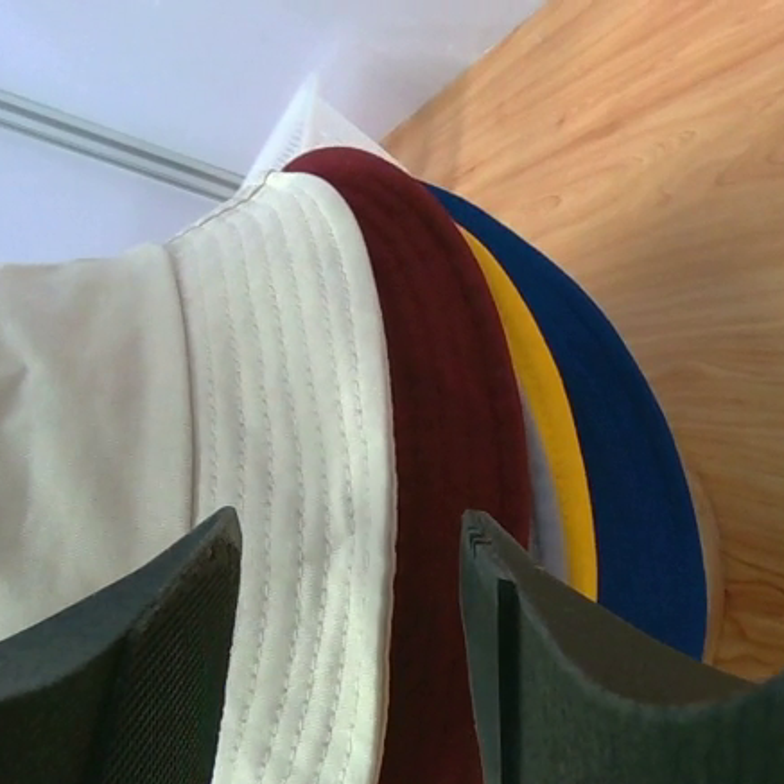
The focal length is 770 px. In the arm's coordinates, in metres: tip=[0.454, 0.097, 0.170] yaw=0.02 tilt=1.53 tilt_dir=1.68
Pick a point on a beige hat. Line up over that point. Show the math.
Beige hat: pixel (135, 390)
Spot straight below the gripper: (653, 599)
Error right in the picture: about -0.033 m
Error up in the picture: about 0.041 m
Picture right, in the arm's axes = (cos(yaw), sin(yaw)) = (cos(0.02), sin(0.02)) = (1.000, 0.020)
Picture up, in the arm's axes = (-sin(yaw), cos(yaw)) = (-0.020, 1.000)
Move = error right * picture right + error up * picture up = -0.033 * (1.000, 0.020) + 0.041 * (-0.020, 1.000) = (-0.034, 0.040) m
Target = tip + move = (0.454, 0.097) + (-0.034, 0.040) = (0.420, 0.137) m
Distance to move = sqrt((-0.034)^2 + 0.040^2) = 0.052 m
Lined up to begin with (within 0.02 m)? 0.052 >= 0.02, so no
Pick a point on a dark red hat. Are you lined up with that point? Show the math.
Dark red hat: pixel (456, 408)
Spot straight below the gripper: (653, 599)
Error right in the picture: about 0.007 m (measured parallel to the ground, though from here the point appears left of the landing spot)
Error up in the picture: about 0.031 m
Picture right, in the arm's axes = (cos(yaw), sin(yaw)) = (cos(0.02), sin(0.02)) = (1.000, 0.020)
Picture up, in the arm's axes = (-sin(yaw), cos(yaw)) = (-0.020, 1.000)
Move = error right * picture right + error up * picture up = 0.007 * (1.000, 0.020) + 0.031 * (-0.020, 1.000) = (0.006, 0.031) m
Target = tip + move = (0.454, 0.097) + (0.006, 0.031) = (0.460, 0.128) m
Distance to move = sqrt(0.006^2 + 0.031^2) = 0.032 m
Lined up (within 0.02 m)? 0.032 >= 0.02, so no
